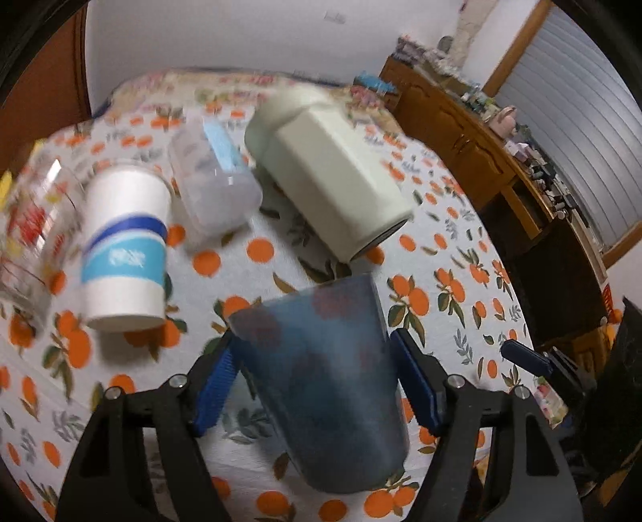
Q: the depth at the surface at (374, 160)?
A: It's roughly 16.3 cm from the lens.
Q: How long would a straight line from the surface at (374, 160) to the surface at (255, 206) be?
A: The distance is about 9.4 cm.
Q: Along the viewing direction, how far away is the surface at (468, 226)?
A: It's about 31.0 cm away.
Q: In the actual world, the surface at (314, 185) is how far from the surface at (374, 100)?
A: About 129.4 cm apart.
Q: Would you say the surface at (331, 185) sits under 40 cm away from the camera? (Y/N)
A: Y.
Q: What's the distance from my viewpoint to the surface at (255, 206)?
A: About 17.5 cm from the camera.
